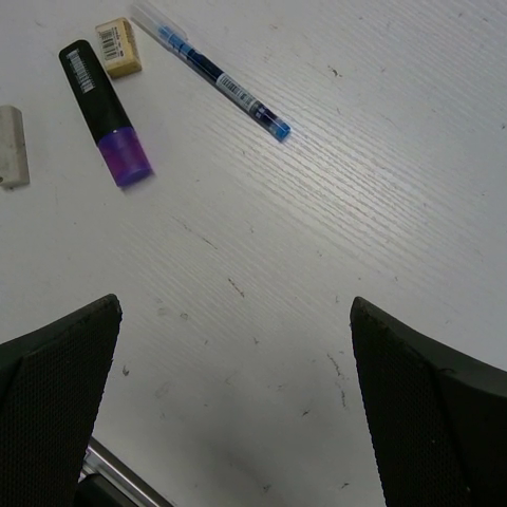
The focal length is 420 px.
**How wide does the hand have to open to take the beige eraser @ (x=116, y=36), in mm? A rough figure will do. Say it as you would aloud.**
Twenty-three millimetres.

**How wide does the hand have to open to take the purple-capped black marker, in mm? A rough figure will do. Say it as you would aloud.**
Twenty-five millimetres.

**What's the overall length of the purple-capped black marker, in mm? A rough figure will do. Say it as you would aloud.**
One hundred six millimetres.

